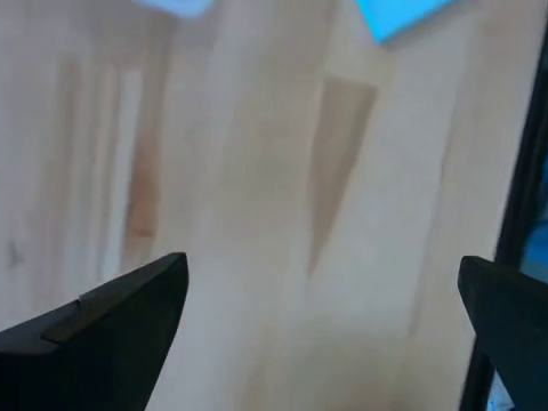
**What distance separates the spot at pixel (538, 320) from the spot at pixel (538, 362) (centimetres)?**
1 centimetre

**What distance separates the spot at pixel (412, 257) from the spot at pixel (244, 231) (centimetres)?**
11 centimetres

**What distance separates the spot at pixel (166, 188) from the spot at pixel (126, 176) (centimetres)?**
2 centimetres

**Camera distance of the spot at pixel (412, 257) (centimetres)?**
23 centimetres

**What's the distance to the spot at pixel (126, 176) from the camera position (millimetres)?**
198 millimetres

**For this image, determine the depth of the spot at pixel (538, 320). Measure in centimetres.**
7 centimetres

